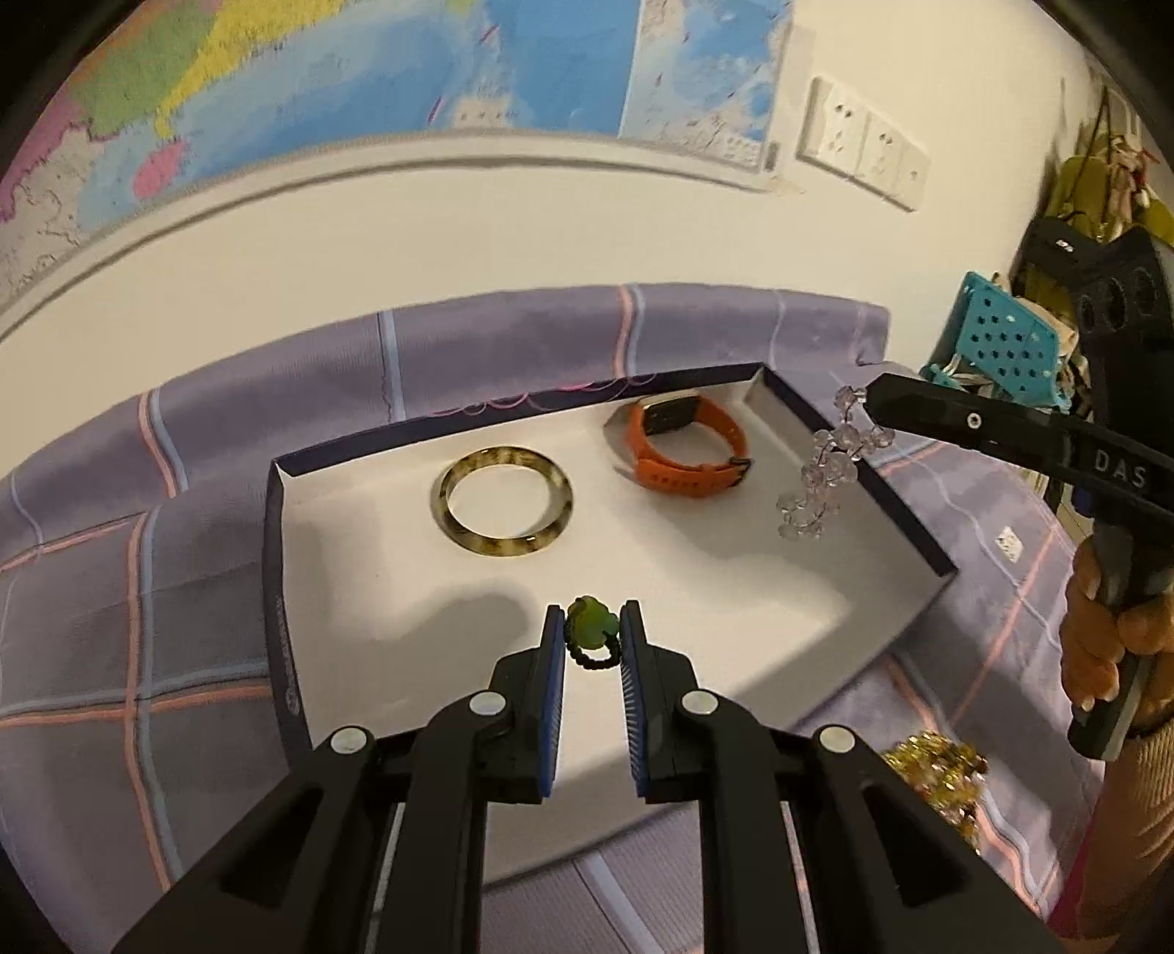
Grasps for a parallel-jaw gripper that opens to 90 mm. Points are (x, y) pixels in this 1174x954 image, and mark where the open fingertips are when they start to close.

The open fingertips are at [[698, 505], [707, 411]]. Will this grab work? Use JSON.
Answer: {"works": true}

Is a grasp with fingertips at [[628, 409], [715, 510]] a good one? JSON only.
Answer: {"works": false, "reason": "blocked"}

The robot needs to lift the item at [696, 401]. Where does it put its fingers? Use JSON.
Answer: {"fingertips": [[614, 429], [752, 456]]}

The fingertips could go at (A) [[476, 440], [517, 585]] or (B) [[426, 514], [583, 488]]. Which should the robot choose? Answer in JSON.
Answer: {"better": "B", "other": "blocked"}

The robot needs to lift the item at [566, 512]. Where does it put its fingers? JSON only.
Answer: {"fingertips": [[418, 501], [594, 500]]}

